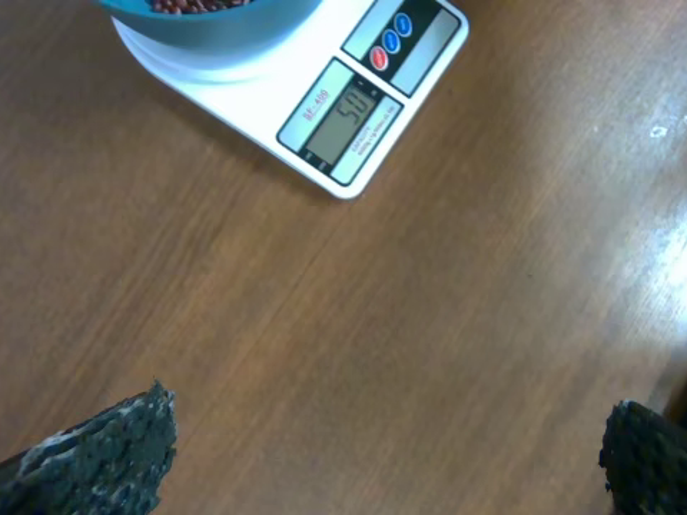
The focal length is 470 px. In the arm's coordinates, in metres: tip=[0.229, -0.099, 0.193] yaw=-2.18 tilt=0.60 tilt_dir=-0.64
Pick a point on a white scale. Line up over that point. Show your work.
White scale: pixel (321, 93)
Where the gripper would land: (387, 355)
Offset right in the image: about -0.044 m
Offset up in the image: about 0.167 m
Image right, in the arm's axes = (cos(yaw), sin(yaw)) = (cos(-2.18), sin(-2.18)) = (-0.572, -0.820)
Image up, in the arm's axes = (-sin(yaw), cos(yaw)) = (0.820, -0.572)
Move = offset right * image right + offset up * image up = -0.044 * (-0.572, -0.820) + 0.167 * (0.820, -0.572) = (0.162, -0.059) m
New position = tip + move = (0.229, -0.099) + (0.162, -0.059) = (0.391, -0.158) m
Length of the move = sqrt(0.162^2 + (-0.059)^2) = 0.172 m
Lined up to begin with (within 0.02 m)? 0.172 >= 0.02, so no
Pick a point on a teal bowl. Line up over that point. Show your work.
Teal bowl: pixel (216, 33)
Where the gripper would land: (387, 355)
Offset right in the image: about -0.090 m
Offset up in the image: about 0.167 m
Image right, in the arm's axes = (cos(yaw), sin(yaw)) = (cos(-2.18), sin(-2.18)) = (-0.572, -0.820)
Image up, in the arm's axes = (-sin(yaw), cos(yaw)) = (0.820, -0.572)
Move = offset right * image right + offset up * image up = -0.090 * (-0.572, -0.820) + 0.167 * (0.820, -0.572) = (0.188, -0.022) m
New position = tip + move = (0.229, -0.099) + (0.188, -0.022) = (0.417, -0.121) m
Length of the move = sqrt(0.188^2 + (-0.022)^2) = 0.189 m
Lined up to begin with (within 0.02 m)? 0.189 >= 0.02, so no
